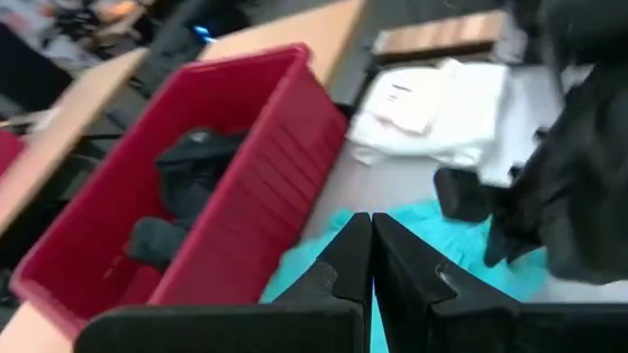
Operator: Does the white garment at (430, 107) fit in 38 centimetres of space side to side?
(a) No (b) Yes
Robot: (b)
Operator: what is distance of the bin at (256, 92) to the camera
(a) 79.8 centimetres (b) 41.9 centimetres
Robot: (a)
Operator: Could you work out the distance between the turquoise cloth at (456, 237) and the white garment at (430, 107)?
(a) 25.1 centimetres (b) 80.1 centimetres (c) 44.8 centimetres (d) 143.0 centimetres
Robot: (a)
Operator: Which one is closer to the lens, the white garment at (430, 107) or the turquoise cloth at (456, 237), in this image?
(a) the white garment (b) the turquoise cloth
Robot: (b)
